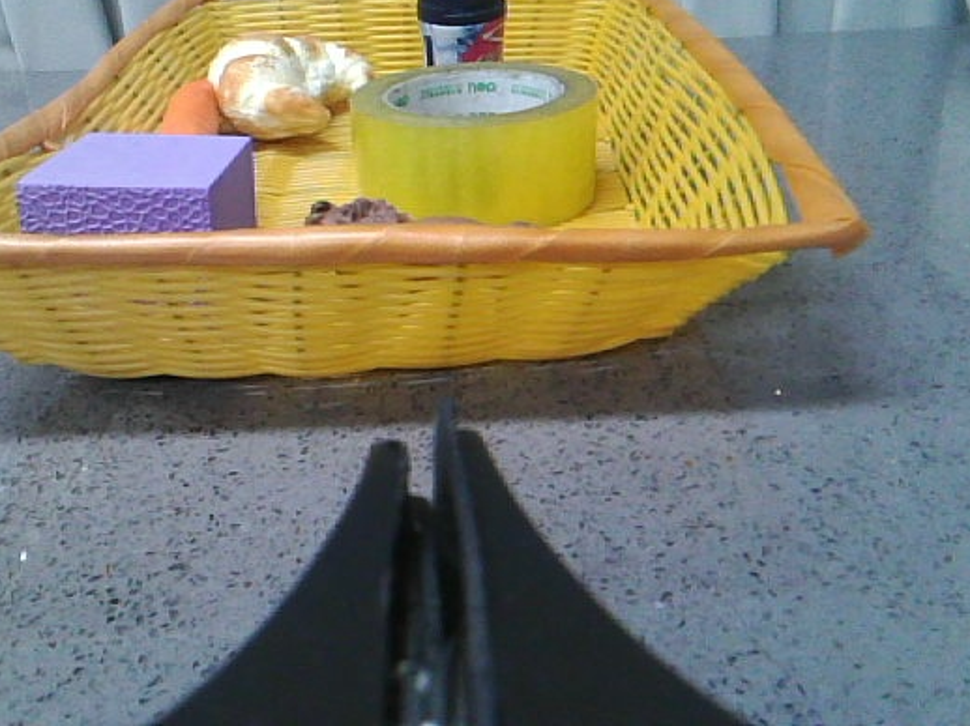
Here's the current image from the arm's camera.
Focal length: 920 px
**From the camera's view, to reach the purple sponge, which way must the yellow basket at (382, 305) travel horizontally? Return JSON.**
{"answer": "left"}

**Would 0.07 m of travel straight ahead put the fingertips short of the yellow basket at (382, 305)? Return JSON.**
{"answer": true}

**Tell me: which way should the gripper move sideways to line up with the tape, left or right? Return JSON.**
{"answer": "right"}

